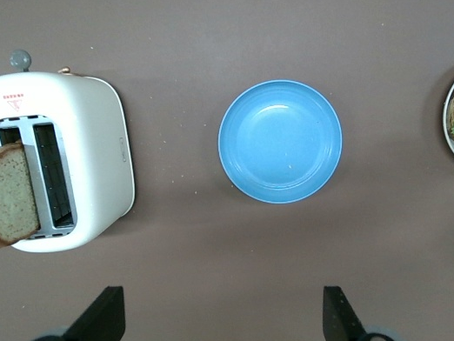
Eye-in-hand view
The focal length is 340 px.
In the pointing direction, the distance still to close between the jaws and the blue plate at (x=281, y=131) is 0.398 m.
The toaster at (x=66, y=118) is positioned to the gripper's left.
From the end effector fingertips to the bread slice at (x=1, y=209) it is 0.321 m.
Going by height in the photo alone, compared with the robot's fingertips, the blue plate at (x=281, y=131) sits higher.
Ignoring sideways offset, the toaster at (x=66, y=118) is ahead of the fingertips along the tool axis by 0.238 m.
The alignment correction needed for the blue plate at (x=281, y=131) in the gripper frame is 0.067 m right and 0.083 m up.
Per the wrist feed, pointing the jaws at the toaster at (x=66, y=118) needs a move up.
